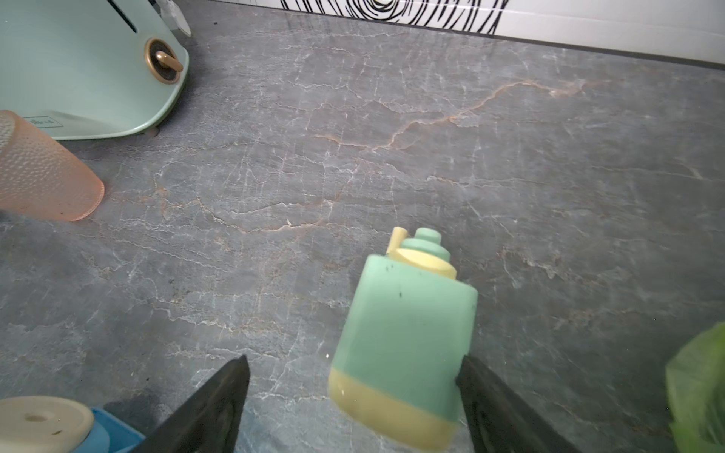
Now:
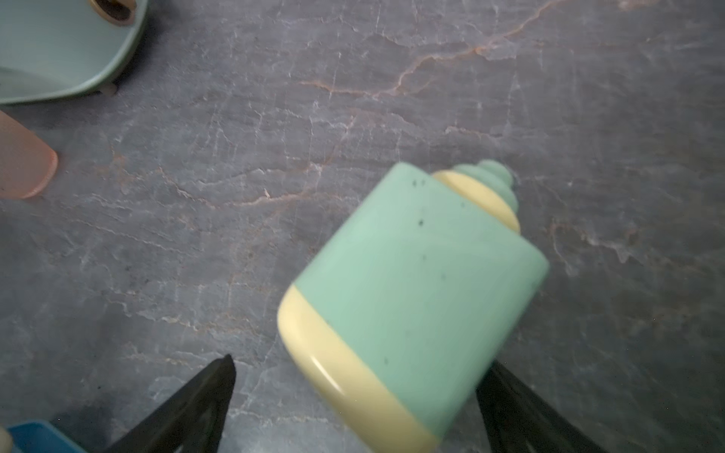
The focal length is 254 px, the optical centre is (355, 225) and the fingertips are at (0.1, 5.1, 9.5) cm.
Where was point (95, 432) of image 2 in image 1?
[145, 416]
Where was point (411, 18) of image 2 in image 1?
[401, 91]
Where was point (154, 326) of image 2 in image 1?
[195, 328]
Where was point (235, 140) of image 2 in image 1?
[262, 179]
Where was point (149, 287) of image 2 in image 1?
[190, 296]
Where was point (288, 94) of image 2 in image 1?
[305, 144]
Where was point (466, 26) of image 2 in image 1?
[443, 100]
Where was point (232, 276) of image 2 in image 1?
[261, 287]
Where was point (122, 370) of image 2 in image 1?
[168, 364]
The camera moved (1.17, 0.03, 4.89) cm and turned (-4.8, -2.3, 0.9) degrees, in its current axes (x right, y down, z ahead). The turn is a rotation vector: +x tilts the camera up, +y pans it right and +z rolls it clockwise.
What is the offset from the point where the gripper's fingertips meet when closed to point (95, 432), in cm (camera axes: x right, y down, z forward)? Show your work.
Match in image 1: (145, 416)
Lens distortion: small
With the camera's turn undone = (145, 416) rotated by (4.8, 2.3, -0.9) degrees = (175, 382)
Shift in x = 175 - 95 = 80 px
Pixels from centre = 175 - 355 = -180 px
Depth = (focal length * move right - pixels from centre * move ahead) / shift = (254 * 1.17 - (-180) * 4.89) / 80 = (297.18 - (-880.2)) / 80 = 1177.38 / 80 = 14.7 cm
Right of the camera ≈ -15.1 cm
Down from the camera ≈ 11.2 cm
Offset = (right, down, depth) - fingertips = (-15.1, 11.2, 14.7) - (0.1, 5.1, 9.5) = (-15.2, 6.1, 5.2) cm
If I closed now, would that point be between the fingertips? no
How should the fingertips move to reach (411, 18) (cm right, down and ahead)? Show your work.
Match in image 1: (401, 91)
Lens distortion: small
With the camera's turn undone = (401, 91) rotated by (4.8, 2.3, -0.9) degrees = (412, 60)
Shift in y = 60 - 18 = 42 px
Pixels from centre = 60 - 225 = -165 px
Depth = (focal length * move down - pixels from centre * move ahead) / shift = (254 * 0.03 - (-165) * 4.89) / 42 = (7.62 - (-806.85)) / 42 = 814.47 / 42 = 19.4 cm
Right of the camera ≈ 4.3 cm
Down from the camera ≈ -14.8 cm
Offset = (right, down, depth) - fingertips = (4.3, -14.8, 19.4) - (0.1, 5.1, 9.5) = (4.2, -19.9, 9.9) cm
If I closed now, would that point be between the fingertips? no
